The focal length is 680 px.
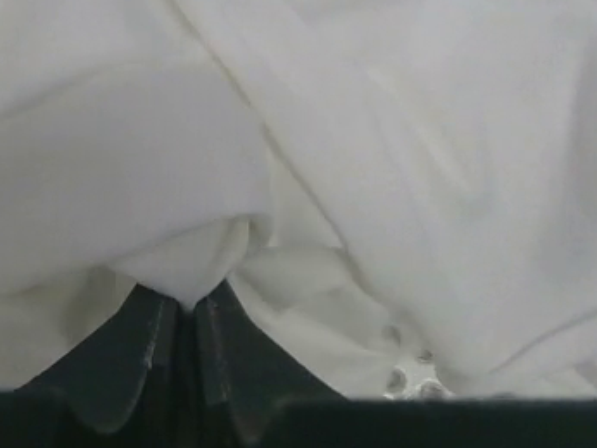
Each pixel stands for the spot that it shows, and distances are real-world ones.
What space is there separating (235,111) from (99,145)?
3.0cm

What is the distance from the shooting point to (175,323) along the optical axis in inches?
4.14

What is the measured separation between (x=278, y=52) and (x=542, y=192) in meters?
0.070

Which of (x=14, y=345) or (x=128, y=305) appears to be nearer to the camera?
(x=128, y=305)

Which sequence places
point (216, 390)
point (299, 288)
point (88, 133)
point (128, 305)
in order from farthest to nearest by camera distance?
point (299, 288) → point (88, 133) → point (128, 305) → point (216, 390)

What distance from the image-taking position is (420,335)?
0.169 m

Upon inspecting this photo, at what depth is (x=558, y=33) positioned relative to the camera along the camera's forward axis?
6.62 inches

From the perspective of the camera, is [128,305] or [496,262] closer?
[128,305]

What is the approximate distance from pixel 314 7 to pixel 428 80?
0.031m

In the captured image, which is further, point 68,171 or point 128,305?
point 68,171

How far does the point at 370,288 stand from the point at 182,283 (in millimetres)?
51

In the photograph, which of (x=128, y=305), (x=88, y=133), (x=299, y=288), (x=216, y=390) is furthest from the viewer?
(x=299, y=288)

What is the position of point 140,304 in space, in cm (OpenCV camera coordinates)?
(-2.6, 1.3, 11.1)

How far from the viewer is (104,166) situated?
0.440 ft

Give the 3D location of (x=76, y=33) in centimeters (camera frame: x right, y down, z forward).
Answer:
(-4.6, -4.0, 13.5)

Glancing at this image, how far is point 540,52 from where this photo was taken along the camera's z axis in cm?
16.7

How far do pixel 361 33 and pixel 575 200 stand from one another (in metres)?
0.064

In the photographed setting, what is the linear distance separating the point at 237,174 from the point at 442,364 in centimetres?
7.2

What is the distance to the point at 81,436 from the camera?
0.120 ft

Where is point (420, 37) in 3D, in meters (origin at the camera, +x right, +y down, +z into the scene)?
(0.027, -0.043, 0.160)

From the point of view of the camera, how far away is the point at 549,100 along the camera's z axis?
0.166 m

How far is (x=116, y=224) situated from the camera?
0.436ft

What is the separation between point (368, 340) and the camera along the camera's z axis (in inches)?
6.97
